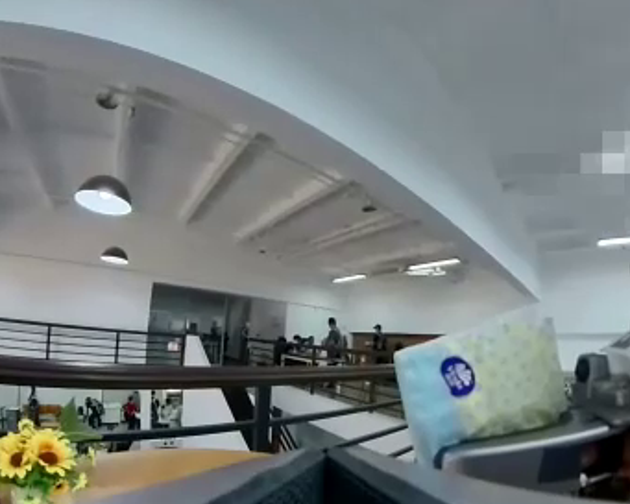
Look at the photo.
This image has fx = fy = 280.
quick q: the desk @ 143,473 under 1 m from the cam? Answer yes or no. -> Yes
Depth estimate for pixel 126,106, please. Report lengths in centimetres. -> 228.8 cm.
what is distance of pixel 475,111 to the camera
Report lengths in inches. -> It's about 104.6 in away.
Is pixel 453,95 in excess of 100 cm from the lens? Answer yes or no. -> Yes
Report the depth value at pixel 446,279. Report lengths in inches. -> About 218.4 in from the camera.
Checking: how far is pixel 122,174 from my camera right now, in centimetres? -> Maybe 376.3 cm.
